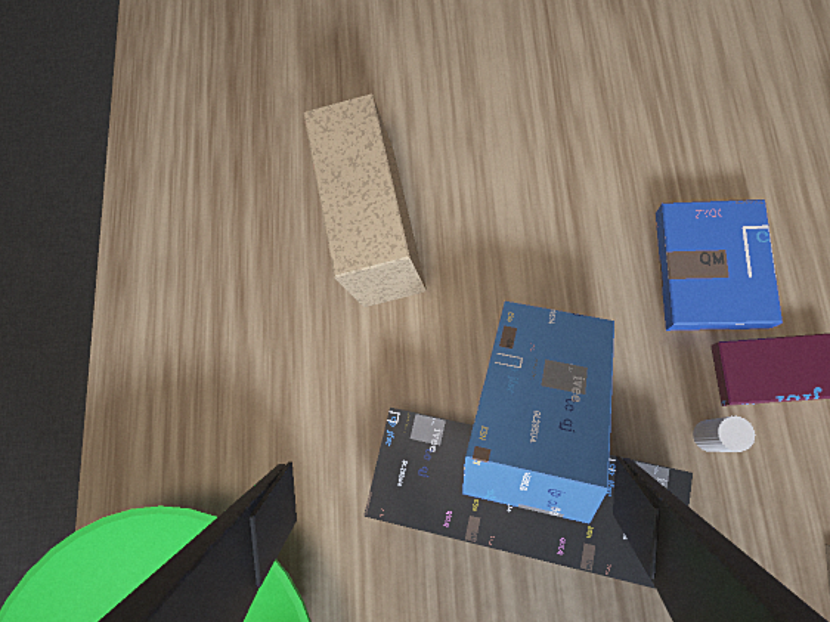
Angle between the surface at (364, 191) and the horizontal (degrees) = 0
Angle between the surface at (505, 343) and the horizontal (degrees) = 30
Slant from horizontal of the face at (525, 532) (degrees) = 0
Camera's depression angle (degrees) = 72
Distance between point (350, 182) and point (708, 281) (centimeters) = 18
